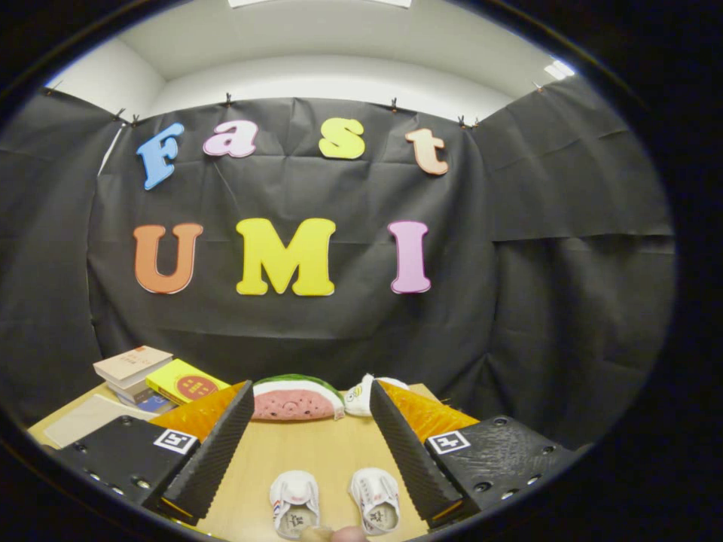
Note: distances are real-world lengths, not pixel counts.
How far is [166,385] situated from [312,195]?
86.2 centimetres

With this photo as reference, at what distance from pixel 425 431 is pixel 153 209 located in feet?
3.62

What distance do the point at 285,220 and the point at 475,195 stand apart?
0.85 metres

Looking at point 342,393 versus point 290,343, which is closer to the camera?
point 342,393

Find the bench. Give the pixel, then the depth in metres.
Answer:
(306, 452), 0.393 metres

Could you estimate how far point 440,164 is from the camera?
0.96 meters

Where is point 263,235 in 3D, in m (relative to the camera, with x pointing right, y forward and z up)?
(-0.337, 0.792, 0.146)

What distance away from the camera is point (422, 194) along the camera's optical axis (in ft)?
3.07

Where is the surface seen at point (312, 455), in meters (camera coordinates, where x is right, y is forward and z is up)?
(-0.085, 0.381, -0.481)

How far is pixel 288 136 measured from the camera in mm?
802

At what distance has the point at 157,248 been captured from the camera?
26.94 inches

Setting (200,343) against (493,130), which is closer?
(200,343)

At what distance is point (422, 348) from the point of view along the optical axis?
2.981ft

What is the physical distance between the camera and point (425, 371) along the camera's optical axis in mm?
903

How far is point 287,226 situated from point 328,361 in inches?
22.71

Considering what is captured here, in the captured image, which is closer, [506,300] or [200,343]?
[200,343]

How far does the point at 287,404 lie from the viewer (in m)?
0.50

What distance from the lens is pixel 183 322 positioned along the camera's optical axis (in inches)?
27.55
